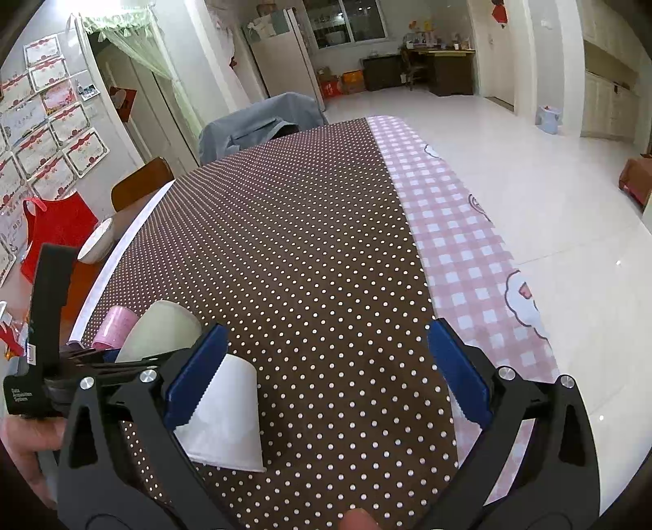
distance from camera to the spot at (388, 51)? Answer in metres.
3.437 m
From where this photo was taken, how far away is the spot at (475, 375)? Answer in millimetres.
66 mm
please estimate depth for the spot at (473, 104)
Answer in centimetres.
241.7 cm
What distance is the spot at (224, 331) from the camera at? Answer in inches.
4.2 in
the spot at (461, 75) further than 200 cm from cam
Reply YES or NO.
YES
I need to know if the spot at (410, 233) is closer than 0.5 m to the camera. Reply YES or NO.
YES
